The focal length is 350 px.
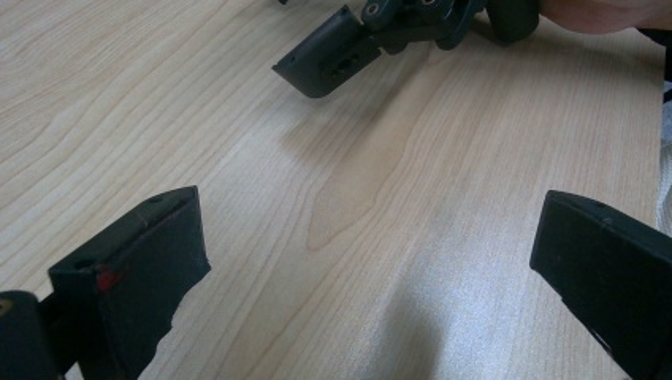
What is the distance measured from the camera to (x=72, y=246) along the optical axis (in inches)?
4.95

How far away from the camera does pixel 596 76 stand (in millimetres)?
204

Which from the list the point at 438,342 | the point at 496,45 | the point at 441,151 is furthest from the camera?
the point at 496,45

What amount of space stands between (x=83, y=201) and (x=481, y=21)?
24.2 centimetres

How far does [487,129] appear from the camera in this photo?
174 mm

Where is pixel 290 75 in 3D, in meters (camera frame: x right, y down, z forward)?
(-0.019, -0.048, 0.142)

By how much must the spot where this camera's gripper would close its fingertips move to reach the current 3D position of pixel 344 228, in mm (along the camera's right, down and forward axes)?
(-6, 8, 26)

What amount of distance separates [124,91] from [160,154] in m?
0.04

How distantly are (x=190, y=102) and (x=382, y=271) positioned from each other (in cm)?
12.0

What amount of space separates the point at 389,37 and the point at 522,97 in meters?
0.10

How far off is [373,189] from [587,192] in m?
0.10

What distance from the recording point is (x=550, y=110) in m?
0.18

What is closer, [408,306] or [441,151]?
[408,306]

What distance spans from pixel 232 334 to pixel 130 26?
0.584 ft

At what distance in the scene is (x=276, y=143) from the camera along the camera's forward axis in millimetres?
158

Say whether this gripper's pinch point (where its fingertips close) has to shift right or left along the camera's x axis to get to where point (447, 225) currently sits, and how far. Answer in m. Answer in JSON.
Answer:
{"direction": "right", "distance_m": 0.037}

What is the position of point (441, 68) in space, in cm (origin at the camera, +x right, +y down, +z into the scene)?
(6.0, -6.9, 19.5)

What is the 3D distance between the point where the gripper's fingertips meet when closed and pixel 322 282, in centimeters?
3.3

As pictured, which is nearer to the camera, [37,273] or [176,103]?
[37,273]

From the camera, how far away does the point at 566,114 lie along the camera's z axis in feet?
0.61

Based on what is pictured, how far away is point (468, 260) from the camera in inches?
5.37

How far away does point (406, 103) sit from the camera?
178 mm

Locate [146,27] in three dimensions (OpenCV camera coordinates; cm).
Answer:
(-10.6, -9.1, 19.1)

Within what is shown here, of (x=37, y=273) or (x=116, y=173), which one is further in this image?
(x=116, y=173)

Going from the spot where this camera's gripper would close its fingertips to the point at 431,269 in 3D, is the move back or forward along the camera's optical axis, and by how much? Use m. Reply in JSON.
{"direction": "forward", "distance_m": 0.020}

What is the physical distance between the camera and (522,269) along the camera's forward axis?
0.14 meters

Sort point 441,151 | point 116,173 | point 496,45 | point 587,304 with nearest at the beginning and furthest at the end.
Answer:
point 587,304
point 116,173
point 441,151
point 496,45
